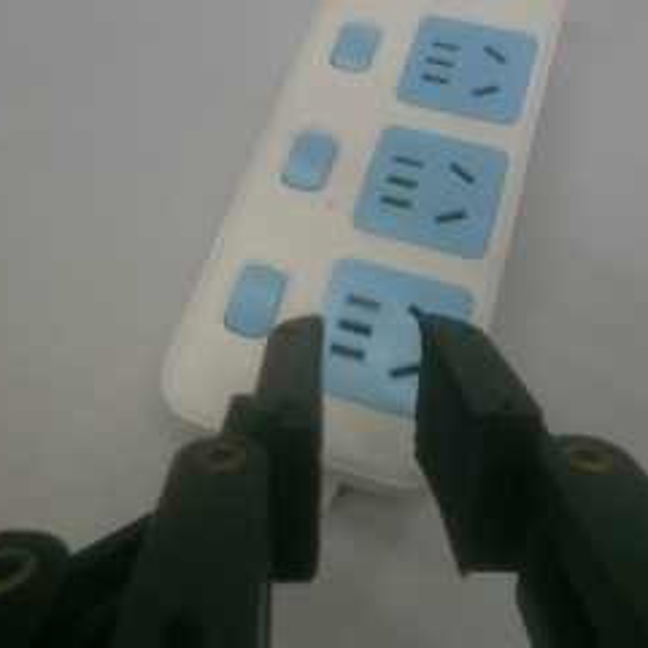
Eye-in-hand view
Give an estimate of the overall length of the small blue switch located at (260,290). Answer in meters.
0.018 m
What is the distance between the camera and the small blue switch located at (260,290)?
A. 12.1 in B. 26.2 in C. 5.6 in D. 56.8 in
C.
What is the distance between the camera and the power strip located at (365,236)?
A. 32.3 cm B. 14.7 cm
B.
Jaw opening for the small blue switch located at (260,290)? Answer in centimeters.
1.1 cm
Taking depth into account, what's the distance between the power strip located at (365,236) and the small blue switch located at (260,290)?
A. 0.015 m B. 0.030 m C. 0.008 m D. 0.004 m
B.
